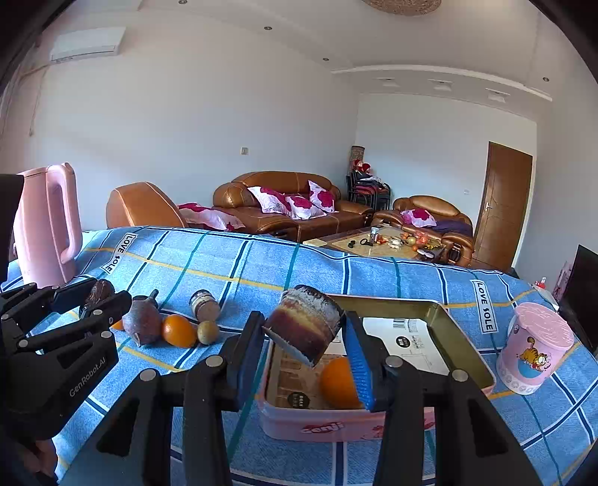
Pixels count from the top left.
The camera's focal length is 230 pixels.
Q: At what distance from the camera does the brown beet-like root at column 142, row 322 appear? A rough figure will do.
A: It's about 18 cm away.
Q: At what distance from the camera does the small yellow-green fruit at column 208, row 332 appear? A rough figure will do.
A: It's about 21 cm away.
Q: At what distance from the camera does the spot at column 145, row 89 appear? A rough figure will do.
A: It's about 135 cm away.
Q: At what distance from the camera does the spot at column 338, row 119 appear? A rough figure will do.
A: It's about 351 cm away.
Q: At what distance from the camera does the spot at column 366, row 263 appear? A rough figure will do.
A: It's about 33 cm away.
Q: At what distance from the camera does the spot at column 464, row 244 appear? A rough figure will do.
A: It's about 243 cm away.
